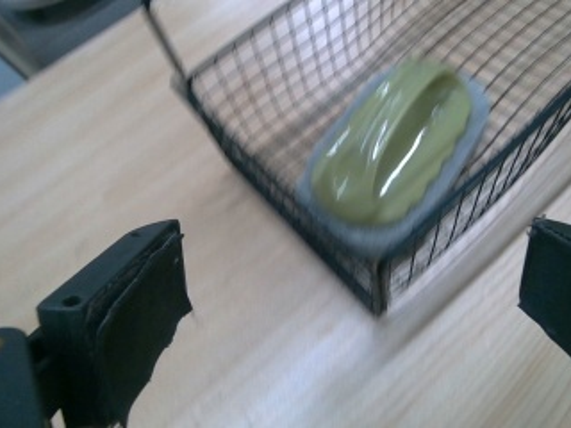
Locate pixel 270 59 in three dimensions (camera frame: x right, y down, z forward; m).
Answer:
(-0.012, -0.125, 0.314)

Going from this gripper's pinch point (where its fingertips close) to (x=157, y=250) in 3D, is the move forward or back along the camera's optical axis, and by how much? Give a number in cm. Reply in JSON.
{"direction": "back", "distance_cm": 3.2}

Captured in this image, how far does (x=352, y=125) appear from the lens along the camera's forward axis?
0.205m

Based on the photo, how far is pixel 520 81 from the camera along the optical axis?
247mm

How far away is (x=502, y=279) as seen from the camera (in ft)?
0.644

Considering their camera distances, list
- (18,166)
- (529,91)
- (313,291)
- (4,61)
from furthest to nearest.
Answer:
1. (4,61)
2. (18,166)
3. (529,91)
4. (313,291)

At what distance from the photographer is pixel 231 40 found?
1.109ft

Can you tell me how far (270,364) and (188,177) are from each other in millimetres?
143

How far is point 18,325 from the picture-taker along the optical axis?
26.0 cm

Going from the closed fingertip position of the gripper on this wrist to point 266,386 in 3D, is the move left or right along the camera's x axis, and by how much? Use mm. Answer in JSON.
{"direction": "left", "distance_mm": 27}

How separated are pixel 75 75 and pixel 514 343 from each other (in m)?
0.406

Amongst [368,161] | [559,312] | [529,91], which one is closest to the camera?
[559,312]

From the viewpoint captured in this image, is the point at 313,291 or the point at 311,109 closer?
the point at 313,291

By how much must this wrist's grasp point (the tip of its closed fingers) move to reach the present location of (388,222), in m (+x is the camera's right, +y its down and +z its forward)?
(0.035, -0.003, 0.082)

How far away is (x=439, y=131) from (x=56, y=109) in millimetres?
325

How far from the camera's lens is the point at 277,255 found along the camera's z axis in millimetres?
234

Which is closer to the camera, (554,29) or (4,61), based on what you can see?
(554,29)

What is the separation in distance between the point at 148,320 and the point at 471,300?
17.3 centimetres

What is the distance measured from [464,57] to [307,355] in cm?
22.8

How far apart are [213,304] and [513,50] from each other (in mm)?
264

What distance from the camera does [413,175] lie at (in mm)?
201

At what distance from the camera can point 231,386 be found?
206mm

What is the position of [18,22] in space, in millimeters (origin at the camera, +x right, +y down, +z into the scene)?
(-1081, -780, 1638)

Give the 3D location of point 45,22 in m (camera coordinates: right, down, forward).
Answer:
(-0.953, -0.764, 1.597)

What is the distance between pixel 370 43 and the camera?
11.64 inches

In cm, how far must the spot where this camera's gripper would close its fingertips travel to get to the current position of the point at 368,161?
9.3

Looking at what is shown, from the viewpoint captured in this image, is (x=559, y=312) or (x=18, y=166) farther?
(x=18, y=166)
